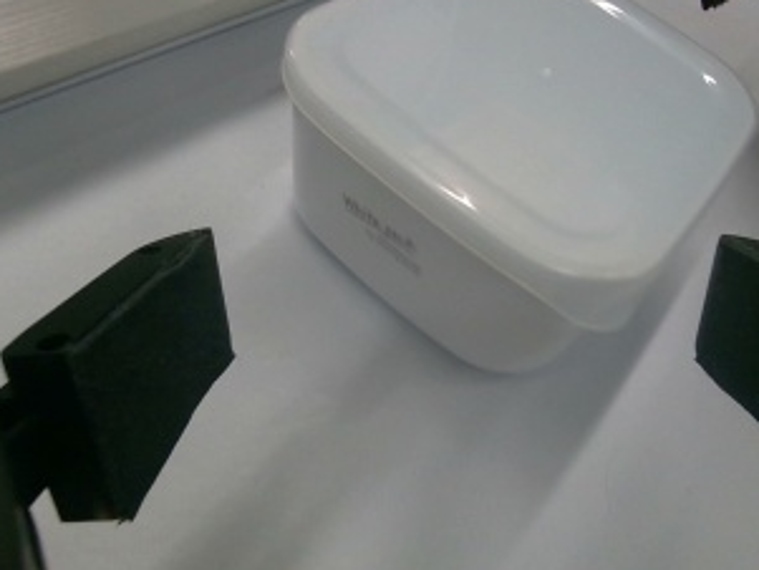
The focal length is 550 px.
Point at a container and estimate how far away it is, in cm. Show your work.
Location: (561, 147)
Opposite edges: (305, 15), (664, 260)
Size in the image = sqrt((664 - 305)^2 + (260 - 15)^2) = 435 px
Actual size ≈ 10.8 cm
Depth = focal length * actual size / size in the image = 550 * 10.8 / 435 = 13.7 cm
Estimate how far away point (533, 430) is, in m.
0.16
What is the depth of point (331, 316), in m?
0.17
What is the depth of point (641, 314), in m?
0.20
